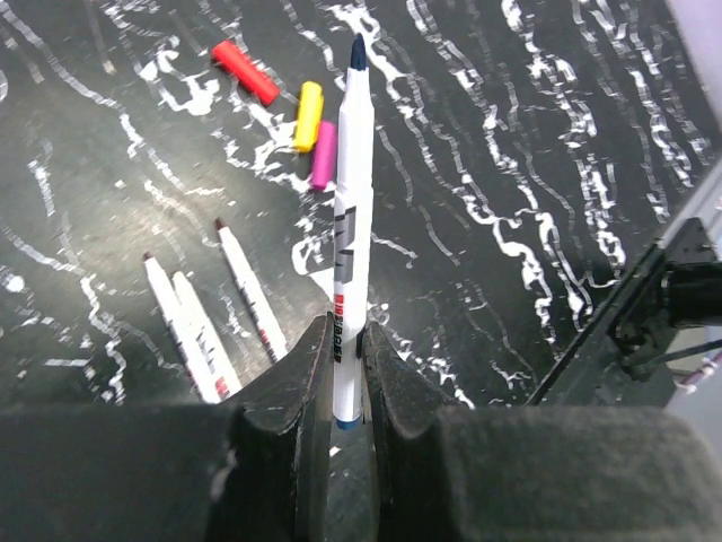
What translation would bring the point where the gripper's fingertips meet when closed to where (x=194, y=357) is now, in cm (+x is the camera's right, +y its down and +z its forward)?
(-8.3, 2.6, 8.8)

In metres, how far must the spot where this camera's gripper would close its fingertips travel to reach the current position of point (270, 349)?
0.121

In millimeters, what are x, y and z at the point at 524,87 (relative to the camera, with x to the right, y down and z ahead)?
(146, -159, 377)

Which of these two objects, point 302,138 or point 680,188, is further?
point 680,188

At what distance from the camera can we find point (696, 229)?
1.581 feet

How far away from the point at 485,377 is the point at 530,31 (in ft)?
0.990

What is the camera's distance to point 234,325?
25.5cm

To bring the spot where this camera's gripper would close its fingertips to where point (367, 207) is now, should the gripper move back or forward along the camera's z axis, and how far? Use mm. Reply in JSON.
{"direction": "back", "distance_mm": 36}

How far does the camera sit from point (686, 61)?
1.647ft

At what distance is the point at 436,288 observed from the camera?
321 mm

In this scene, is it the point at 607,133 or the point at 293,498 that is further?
the point at 607,133

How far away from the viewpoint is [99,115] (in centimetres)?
23.0

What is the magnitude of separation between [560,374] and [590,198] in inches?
6.49

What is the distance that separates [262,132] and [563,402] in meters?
0.324

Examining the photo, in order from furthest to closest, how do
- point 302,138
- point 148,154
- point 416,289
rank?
point 416,289, point 302,138, point 148,154

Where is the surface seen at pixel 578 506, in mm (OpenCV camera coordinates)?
(15, 16, 30)

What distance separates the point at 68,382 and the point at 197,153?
0.138 metres

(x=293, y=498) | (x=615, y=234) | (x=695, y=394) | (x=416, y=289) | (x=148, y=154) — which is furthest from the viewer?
(x=695, y=394)

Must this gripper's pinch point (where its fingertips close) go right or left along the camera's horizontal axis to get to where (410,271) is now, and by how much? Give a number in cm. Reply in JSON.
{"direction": "right", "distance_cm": 4.2}

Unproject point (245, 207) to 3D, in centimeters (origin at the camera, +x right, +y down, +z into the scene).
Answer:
(-6.4, -3.9, 26.2)

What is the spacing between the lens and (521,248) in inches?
14.31

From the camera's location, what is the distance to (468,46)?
0.351 metres

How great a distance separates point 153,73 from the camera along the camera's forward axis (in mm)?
243

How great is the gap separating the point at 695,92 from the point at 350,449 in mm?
560

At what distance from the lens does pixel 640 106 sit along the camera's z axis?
1.492ft

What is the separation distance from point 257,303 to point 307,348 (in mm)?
142

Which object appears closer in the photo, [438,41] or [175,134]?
[175,134]
